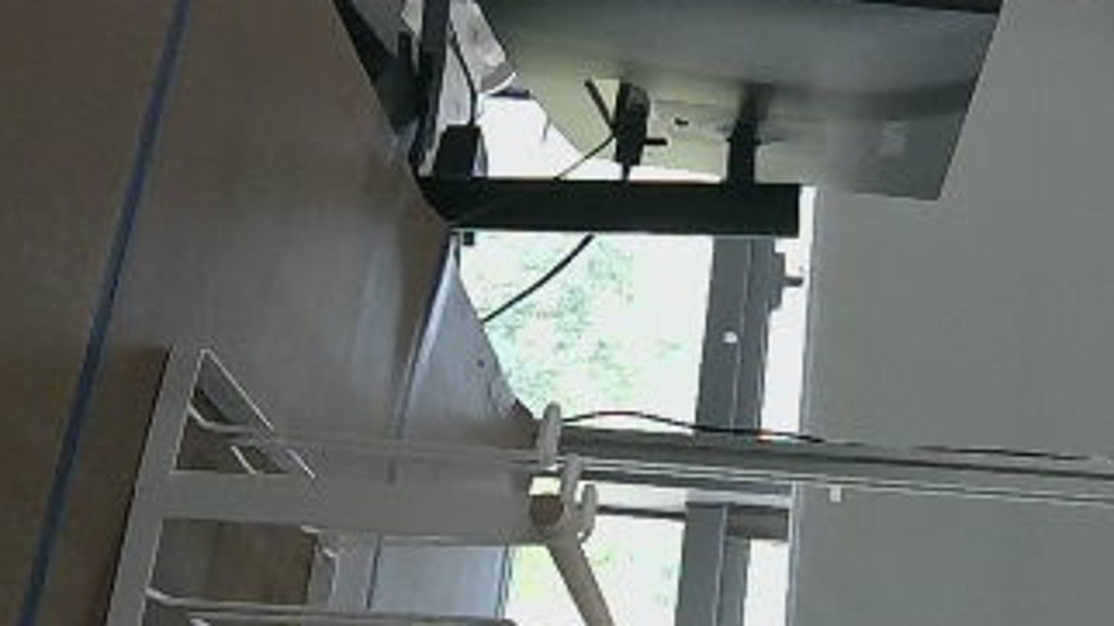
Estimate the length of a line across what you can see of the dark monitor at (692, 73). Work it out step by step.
Physical size ≈ 31.1 cm
Edges: (510, 55), (971, 102)
Size in the image = √((971 - 510)² + (102 - 55)²) = 463 px
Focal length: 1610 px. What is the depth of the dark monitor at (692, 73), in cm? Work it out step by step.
Depth = focal length × physical size / size in the image = 1610 × 31.1 / 463 = 108.1 cm
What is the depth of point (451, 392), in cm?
112.5
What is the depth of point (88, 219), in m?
0.59
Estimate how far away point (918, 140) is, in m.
1.17
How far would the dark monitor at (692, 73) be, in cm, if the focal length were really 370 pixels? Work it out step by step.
Depth = focal length × physical size / size in the image = 370 × 31.1 / 463 = 24.9 cm
